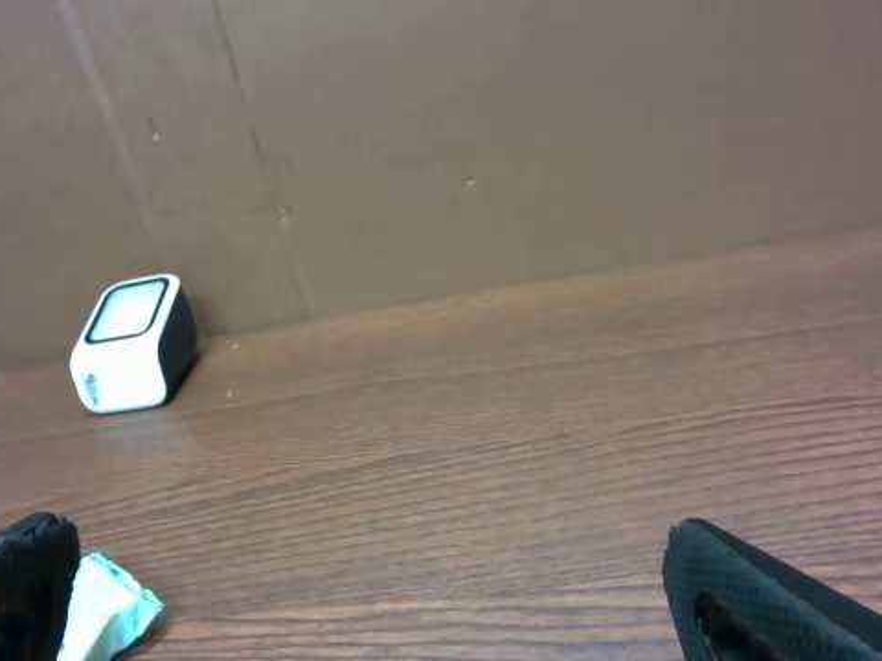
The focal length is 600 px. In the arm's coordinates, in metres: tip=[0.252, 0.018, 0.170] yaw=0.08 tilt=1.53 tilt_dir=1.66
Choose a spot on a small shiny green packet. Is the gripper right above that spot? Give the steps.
Small shiny green packet: at (116, 606)
Spot straight below the gripper: below the image
Offset right in the image ≈ -0.175 m
Offset up in the image ≈ 0.136 m
Image right, in the arm's axes = (cos(yaw), sin(yaw)) = (cos(0.08), sin(0.08)) = (0.997, 0.080)
Image up, in the arm's axes = (-sin(yaw), cos(yaw)) = (-0.080, 0.997)
Move = offset right × image right + offset up × image up = -0.175 × (0.997, 0.080) + 0.136 × (-0.080, 0.997) = (-0.185, 0.122) m
Target = tip + move = (0.252, 0.018) + (-0.185, 0.122) = (0.067, 0.140) m
Length of the move = √((-0.185)² + 0.122²) = 0.222 m
Lined up (within 0.02 m)? 0.222 ≥ 0.02, so no
